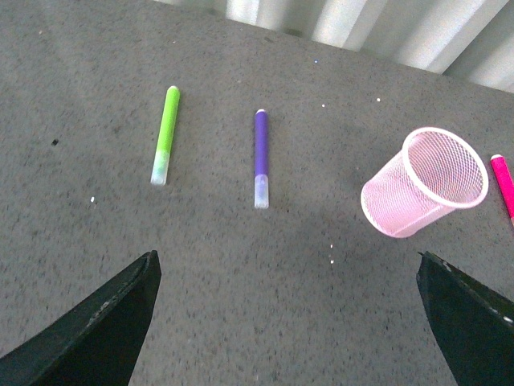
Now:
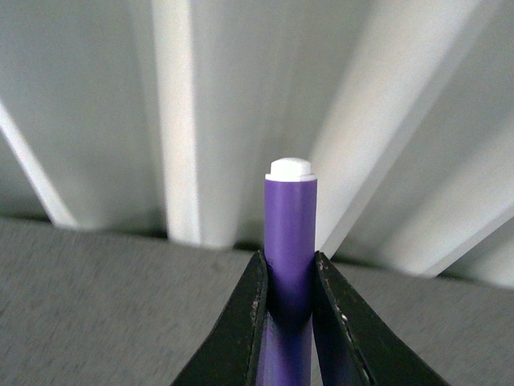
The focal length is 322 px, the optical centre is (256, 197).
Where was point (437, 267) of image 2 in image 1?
[440, 60]
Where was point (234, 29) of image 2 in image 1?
out of view
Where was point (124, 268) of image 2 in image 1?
[198, 30]
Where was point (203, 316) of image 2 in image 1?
[261, 64]
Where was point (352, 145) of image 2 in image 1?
out of view
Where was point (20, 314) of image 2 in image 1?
[128, 45]
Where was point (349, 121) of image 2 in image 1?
out of view
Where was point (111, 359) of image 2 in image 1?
[198, 77]
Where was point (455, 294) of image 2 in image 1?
[450, 82]
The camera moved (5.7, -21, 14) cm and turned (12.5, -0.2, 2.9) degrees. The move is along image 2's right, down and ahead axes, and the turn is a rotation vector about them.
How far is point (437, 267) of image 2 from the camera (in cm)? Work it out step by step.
In image 1: (440, 60)
Lens distortion: small
Corrected for the turn = (440, 60) rotated by (-12.5, 0.2, -2.9) degrees = (424, 129)
Parallax in y = 129 - 267 = -138 px
Pixels from centre = 129 - 197 = -68 px
Depth = (focal length * move down - pixels from centre * move ahead) / parallax = (322 * (-21) - (-68) * 14) / (-138) = (-6762 - (-952)) / (-138) = -5810 / (-138) = 42.1 cm
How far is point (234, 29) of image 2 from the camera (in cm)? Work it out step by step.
In image 1: out of view, so can't triangulate
Estimated depth: about 19.8 cm
